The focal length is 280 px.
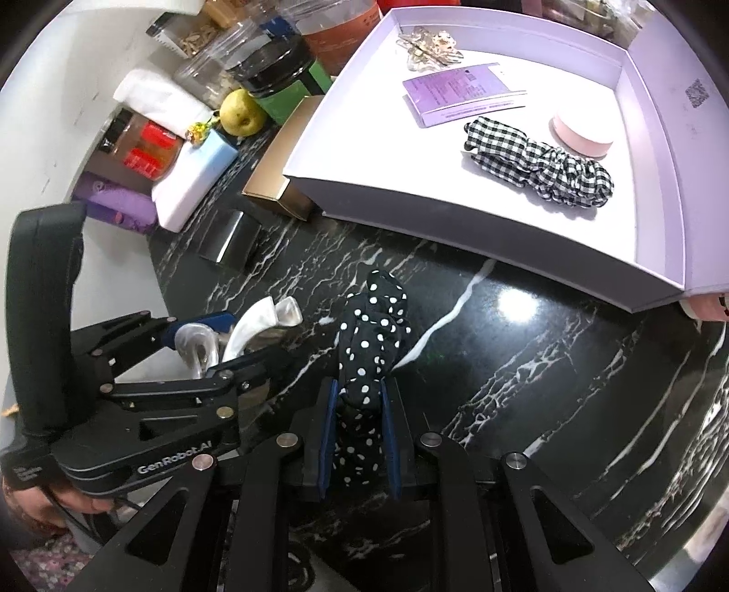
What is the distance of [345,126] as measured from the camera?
0.557ft

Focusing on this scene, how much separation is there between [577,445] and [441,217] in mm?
154

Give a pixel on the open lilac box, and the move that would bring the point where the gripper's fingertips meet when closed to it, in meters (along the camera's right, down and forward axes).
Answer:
(455,200), offset (0.039, -0.082, -0.024)

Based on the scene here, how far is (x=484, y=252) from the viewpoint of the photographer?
14.6 cm

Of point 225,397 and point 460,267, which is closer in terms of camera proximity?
point 225,397

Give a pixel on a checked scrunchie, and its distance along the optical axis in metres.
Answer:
(538, 164), 0.117 metres

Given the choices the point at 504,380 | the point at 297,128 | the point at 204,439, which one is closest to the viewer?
the point at 204,439

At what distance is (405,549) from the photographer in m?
0.140

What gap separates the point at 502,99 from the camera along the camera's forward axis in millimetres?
140

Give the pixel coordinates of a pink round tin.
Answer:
(581, 132)

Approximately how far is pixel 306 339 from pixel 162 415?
0.374ft

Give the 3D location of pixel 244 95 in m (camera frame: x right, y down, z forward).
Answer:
(-0.113, -0.213, 0.200)

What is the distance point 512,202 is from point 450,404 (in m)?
0.127

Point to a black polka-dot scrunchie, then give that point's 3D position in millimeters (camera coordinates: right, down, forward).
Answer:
[374, 332], at (6, 9, 114)

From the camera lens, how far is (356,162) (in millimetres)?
189

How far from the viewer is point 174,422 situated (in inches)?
3.37

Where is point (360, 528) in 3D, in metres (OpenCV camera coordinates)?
(0.001, 0.154, 0.154)

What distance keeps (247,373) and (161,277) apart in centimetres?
24.6

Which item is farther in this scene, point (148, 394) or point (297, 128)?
point (297, 128)

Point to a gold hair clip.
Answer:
[428, 46]

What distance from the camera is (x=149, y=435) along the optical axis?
0.079 metres

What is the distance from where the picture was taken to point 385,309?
120 millimetres

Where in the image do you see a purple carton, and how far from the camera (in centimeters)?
(460, 91), 14.9 centimeters
